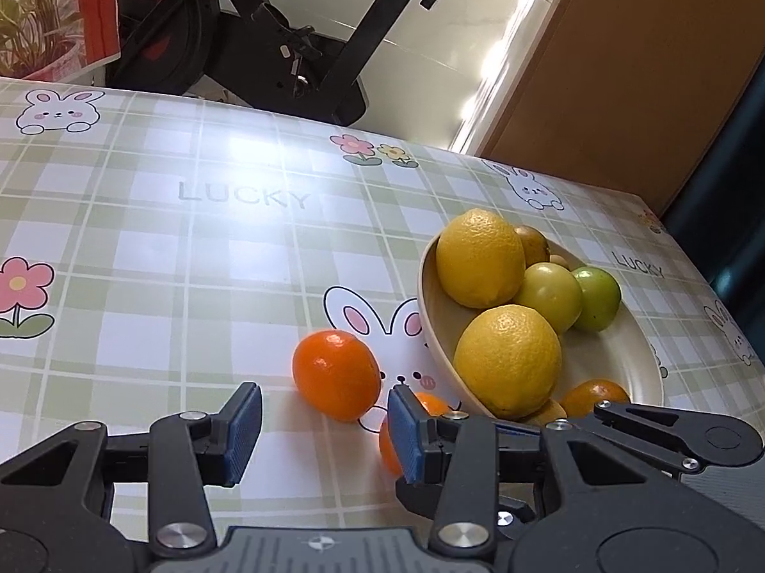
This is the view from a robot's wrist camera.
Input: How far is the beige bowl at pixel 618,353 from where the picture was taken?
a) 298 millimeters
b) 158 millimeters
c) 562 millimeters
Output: a)
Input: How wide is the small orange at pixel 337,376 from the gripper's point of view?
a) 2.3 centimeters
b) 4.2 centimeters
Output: b)
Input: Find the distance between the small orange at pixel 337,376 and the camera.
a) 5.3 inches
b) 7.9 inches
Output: b)
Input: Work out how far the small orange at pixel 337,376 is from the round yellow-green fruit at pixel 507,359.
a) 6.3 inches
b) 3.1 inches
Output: b)
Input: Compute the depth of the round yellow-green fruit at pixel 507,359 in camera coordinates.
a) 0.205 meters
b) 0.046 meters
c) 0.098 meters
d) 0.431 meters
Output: a)
